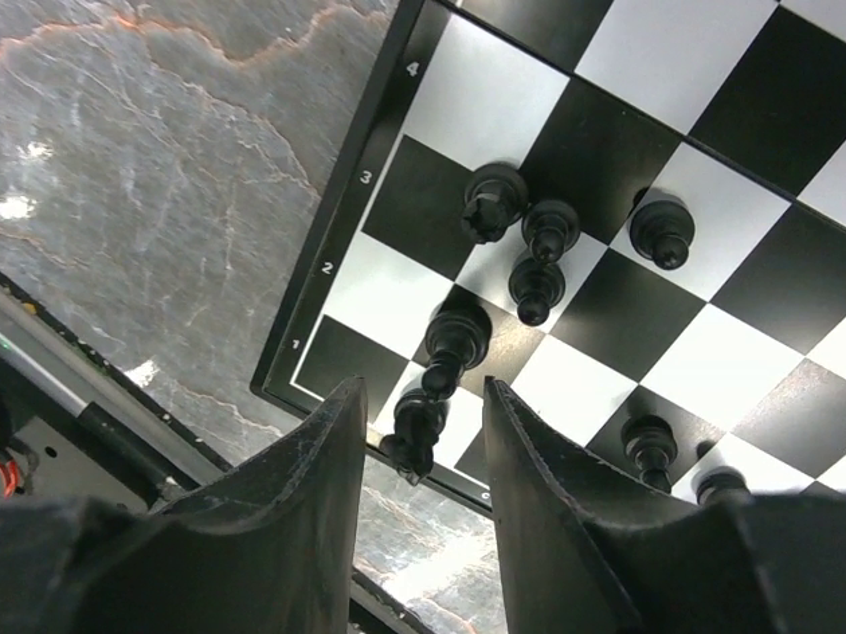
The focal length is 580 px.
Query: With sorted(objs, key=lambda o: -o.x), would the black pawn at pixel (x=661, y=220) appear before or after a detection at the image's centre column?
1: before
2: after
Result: 1
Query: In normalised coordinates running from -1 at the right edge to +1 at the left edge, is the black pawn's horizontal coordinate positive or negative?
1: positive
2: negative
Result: 2
